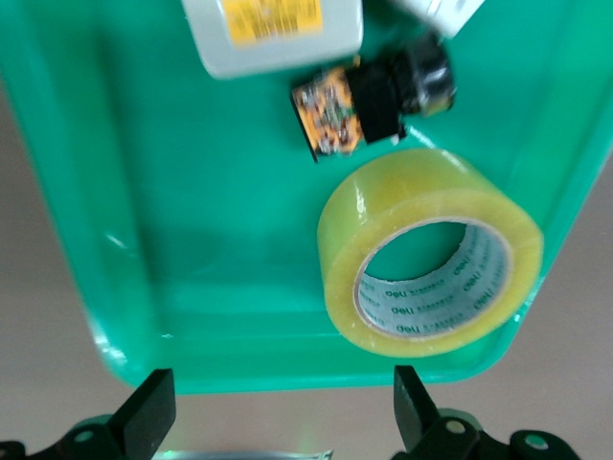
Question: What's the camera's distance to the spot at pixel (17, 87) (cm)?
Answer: 14.1

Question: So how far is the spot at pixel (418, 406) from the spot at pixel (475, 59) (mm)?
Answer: 158

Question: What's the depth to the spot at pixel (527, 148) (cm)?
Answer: 20.5

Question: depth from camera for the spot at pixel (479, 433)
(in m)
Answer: 0.102

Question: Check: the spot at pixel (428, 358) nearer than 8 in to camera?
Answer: no

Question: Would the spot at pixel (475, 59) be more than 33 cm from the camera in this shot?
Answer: no

